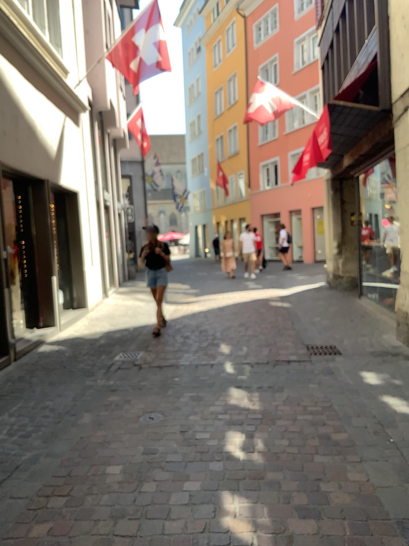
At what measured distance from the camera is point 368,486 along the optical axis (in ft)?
8.19

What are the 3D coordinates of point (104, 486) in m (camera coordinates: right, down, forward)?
(-0.57, 1.21, 2.61)

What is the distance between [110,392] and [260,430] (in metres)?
1.61

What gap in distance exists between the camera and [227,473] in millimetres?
2656

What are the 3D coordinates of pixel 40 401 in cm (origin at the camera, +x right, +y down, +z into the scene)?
(-146, 115, 410)

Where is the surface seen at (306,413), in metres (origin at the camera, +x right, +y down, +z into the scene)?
(0.77, 1.08, 3.51)

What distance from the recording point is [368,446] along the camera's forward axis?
117 inches

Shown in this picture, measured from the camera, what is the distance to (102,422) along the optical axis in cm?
356

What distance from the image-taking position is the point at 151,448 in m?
3.05

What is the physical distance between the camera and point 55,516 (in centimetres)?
237

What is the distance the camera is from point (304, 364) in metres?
4.88

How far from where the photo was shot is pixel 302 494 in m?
2.42

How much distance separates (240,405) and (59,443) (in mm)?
1411

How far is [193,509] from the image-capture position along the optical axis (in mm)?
2309
